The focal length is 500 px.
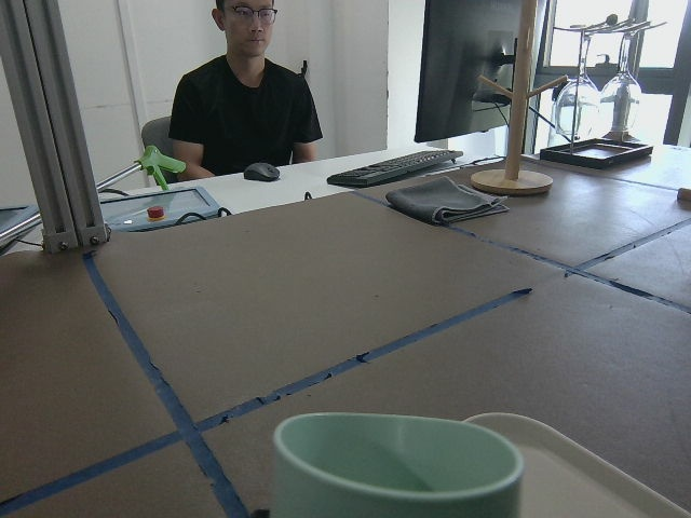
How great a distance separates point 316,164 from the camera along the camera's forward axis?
1.54 metres

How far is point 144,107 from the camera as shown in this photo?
8.049 feet

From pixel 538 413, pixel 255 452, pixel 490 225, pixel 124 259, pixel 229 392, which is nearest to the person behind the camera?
pixel 255 452

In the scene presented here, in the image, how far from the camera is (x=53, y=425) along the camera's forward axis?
12.19 inches

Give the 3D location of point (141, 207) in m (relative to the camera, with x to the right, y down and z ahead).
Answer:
(-0.415, -0.110, 1.023)

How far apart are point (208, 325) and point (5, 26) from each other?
36.4 centimetres

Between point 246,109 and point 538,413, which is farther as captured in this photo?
point 246,109

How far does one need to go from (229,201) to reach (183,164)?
22.0 cm

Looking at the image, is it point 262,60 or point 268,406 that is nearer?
point 268,406

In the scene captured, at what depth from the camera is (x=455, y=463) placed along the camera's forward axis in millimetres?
165

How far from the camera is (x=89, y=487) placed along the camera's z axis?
0.866 feet

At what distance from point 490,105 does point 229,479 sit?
1124 millimetres

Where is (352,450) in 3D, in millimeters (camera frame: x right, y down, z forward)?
(2, 65, 173)

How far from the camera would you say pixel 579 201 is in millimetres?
742

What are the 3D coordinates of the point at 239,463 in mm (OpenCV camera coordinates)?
(-59, 112, 278)

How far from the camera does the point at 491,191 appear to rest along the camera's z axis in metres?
0.79

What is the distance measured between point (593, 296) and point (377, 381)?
0.24 meters

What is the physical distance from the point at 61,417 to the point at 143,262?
0.851 feet

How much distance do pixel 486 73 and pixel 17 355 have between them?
107.2 cm

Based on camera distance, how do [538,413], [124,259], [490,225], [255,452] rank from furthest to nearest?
[490,225]
[124,259]
[538,413]
[255,452]

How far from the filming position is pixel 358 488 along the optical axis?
122mm

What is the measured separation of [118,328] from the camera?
42.0 centimetres

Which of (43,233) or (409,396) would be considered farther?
(43,233)
